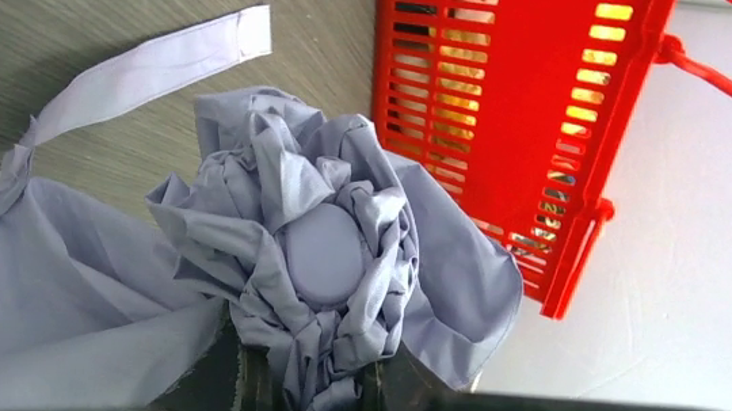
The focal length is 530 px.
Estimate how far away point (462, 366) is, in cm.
14.0
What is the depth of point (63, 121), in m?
0.22
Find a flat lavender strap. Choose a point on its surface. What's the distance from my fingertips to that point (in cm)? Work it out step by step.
Where the fingertips would meet: pixel (317, 315), depth ~ 14.9 cm
Flat lavender strap: pixel (140, 69), depth ~ 25.3 cm
Forward = object depth - fingertip depth = 25.3 - 14.9 = 10.4 cm
Right of the fingertips ~ -8.7 cm
Down from the fingertips ~ -10.4 cm
Total distance = sqrt(forward**2 + right**2 + down**2) = sqrt(10.4**2 + (-8.7)**2 + (-10.4)**2) = 17.1 cm
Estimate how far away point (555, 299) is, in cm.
54.3
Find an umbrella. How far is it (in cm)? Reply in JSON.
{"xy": [317, 248], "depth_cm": 11.1}
